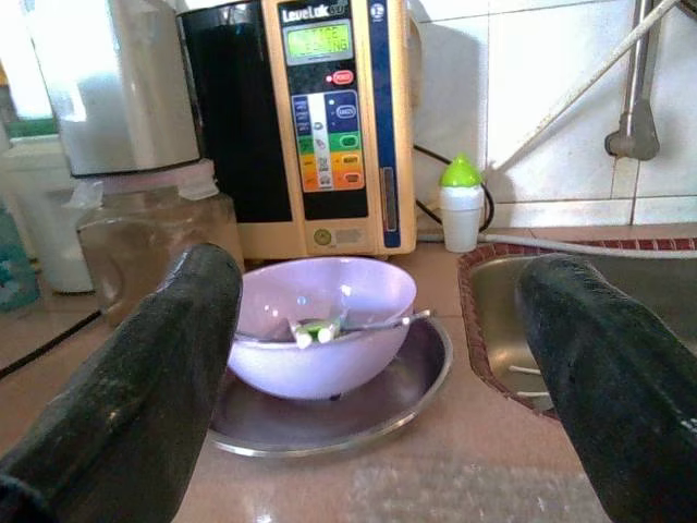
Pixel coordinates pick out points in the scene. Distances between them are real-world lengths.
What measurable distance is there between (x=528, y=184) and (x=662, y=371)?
1.918ft

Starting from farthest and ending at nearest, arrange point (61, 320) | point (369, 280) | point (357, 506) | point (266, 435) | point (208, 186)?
point (61, 320)
point (208, 186)
point (369, 280)
point (266, 435)
point (357, 506)

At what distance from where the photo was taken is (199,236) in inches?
15.38

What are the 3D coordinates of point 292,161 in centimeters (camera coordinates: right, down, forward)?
(-6.5, -10.7, 47.2)

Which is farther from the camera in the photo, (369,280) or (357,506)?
(369,280)

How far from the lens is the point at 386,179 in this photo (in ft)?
1.524

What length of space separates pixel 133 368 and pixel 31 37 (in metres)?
0.392

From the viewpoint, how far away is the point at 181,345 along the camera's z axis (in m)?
0.069

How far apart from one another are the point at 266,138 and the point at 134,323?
0.428 metres

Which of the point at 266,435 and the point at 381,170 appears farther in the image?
the point at 381,170

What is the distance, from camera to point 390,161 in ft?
1.502

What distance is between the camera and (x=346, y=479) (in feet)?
0.770

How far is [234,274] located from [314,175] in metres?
0.387

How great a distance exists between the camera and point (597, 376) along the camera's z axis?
0.236ft

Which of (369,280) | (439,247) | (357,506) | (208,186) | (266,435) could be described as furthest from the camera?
(439,247)

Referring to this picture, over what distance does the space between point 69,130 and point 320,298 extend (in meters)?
0.244

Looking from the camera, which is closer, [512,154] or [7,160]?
[7,160]

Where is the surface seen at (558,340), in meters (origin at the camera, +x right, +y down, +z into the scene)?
(0.040, 0.015, 0.085)

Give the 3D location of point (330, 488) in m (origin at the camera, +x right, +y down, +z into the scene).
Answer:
(-0.011, 0.120, 0.230)

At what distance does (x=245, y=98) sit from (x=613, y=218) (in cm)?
50.1

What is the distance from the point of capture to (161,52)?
0.369 metres

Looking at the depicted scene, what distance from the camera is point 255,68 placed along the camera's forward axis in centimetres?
44.6

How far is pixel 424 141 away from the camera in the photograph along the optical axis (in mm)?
602
